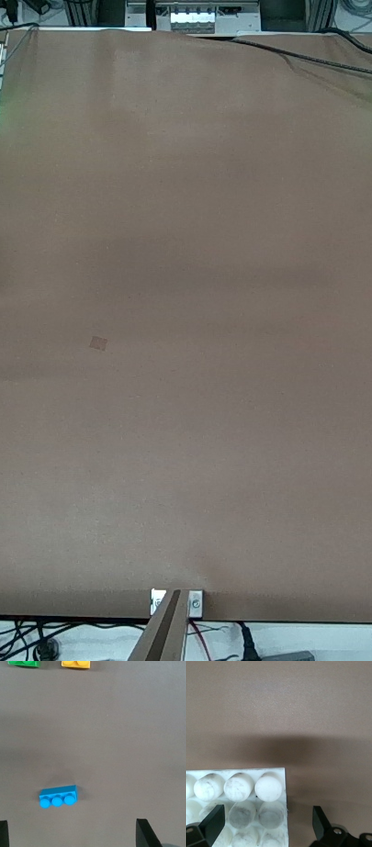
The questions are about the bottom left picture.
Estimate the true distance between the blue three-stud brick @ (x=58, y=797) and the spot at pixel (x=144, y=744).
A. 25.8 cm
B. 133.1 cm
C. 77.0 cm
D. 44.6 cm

A

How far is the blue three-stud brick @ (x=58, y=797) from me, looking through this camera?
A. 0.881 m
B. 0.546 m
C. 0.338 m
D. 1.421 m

B

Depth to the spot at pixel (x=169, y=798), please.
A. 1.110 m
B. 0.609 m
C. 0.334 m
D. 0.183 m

B

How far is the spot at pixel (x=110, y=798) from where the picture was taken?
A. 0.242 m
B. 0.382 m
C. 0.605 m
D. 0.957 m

C

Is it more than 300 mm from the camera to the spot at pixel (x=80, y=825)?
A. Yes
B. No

A

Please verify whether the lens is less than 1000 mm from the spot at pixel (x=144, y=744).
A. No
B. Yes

B

